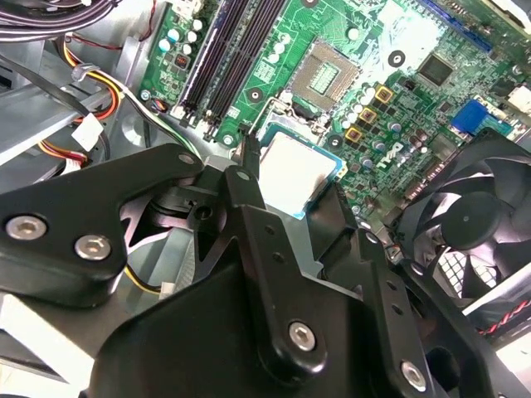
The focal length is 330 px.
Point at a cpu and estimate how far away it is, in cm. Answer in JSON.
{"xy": [292, 166], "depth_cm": 14.8}
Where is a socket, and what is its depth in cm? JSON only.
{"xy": [331, 75], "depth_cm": 24.1}
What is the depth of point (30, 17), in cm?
17.3
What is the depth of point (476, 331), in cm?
9.6
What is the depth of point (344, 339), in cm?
7.5
